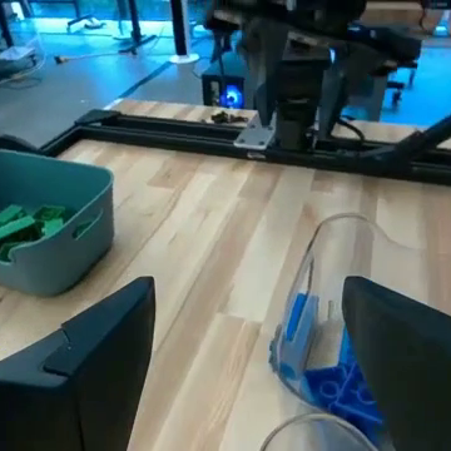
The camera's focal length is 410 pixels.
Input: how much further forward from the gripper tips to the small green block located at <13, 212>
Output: I'd say 36.0 cm.
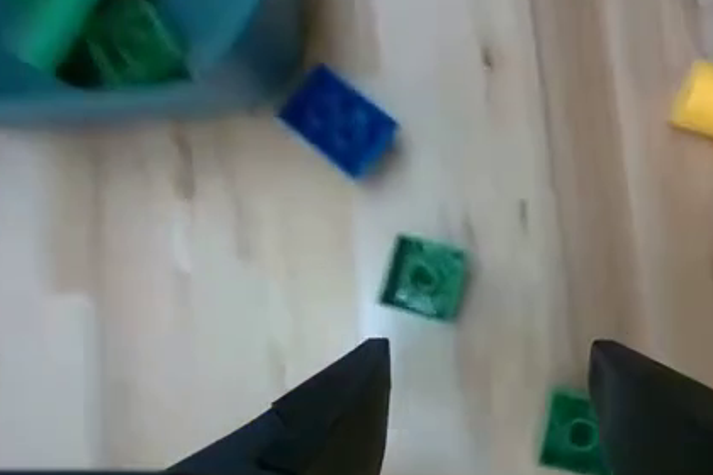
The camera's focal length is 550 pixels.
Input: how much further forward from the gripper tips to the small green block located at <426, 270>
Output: I'd say 12.6 cm.
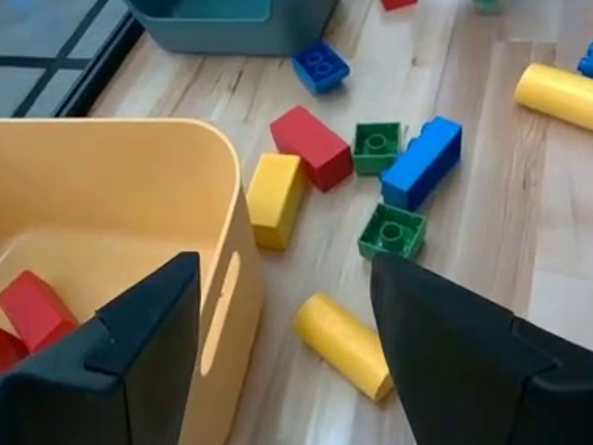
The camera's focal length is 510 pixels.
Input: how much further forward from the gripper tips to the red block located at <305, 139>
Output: I'd say 26.7 cm.
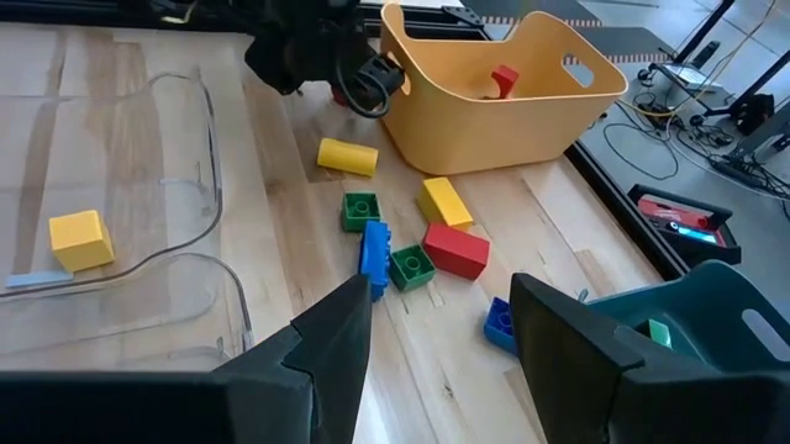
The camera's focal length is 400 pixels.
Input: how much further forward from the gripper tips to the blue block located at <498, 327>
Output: I'd say 18.8 cm.
